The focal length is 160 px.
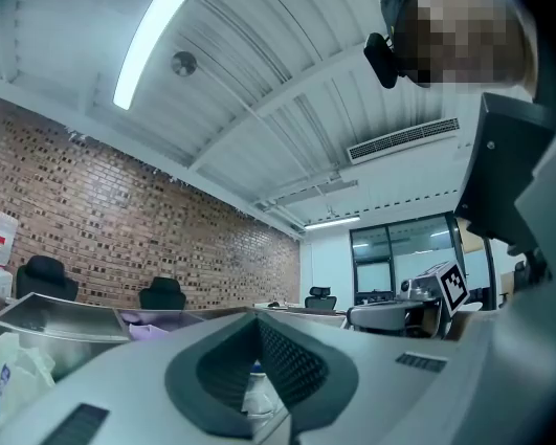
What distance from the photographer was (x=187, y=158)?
2.736 meters

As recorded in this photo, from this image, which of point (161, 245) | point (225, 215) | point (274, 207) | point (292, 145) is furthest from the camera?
point (274, 207)

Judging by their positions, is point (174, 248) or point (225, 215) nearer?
point (174, 248)

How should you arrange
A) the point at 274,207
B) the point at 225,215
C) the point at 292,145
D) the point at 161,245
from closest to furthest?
the point at 161,245
the point at 292,145
the point at 225,215
the point at 274,207

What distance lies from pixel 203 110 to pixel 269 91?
1019mm

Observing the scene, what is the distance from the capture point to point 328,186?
346.9 centimetres

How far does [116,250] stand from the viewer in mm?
1439

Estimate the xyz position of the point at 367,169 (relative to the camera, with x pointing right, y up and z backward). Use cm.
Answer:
(151.7, 90.5, -246.5)

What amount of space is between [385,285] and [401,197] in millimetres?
2620

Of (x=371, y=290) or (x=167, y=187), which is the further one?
(x=371, y=290)

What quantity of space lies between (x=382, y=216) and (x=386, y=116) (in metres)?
3.573

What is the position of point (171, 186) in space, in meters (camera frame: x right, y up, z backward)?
(-1.848, 0.647, -2.344)

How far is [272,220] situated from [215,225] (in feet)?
6.472

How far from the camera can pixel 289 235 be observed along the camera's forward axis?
17.768 ft

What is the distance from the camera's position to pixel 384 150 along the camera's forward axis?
82.18 inches

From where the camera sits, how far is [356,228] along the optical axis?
5.137 m

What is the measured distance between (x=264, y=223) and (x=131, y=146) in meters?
3.554

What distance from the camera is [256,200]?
3949mm

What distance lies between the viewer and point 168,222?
2180mm

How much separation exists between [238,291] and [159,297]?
1799mm

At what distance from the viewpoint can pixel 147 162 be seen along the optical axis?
6.624 feet

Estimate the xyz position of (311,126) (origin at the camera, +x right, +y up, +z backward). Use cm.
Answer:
(54.5, 149.8, -224.7)

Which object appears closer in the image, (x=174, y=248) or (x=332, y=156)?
(x=174, y=248)
